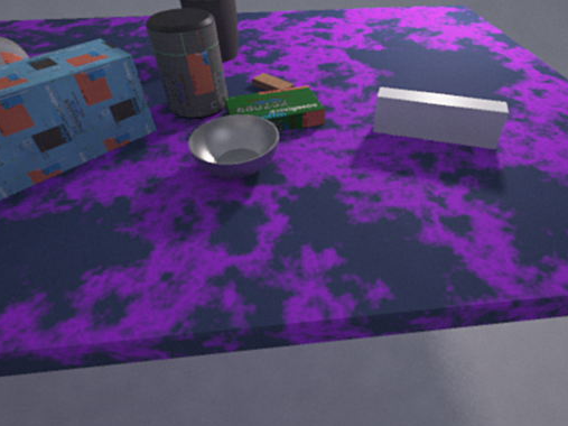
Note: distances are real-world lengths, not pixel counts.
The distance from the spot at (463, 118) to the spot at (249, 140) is 0.23m.
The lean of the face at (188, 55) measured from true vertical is 0 deg.
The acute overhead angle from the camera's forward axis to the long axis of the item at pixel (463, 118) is 67 deg.
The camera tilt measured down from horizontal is 45 deg.
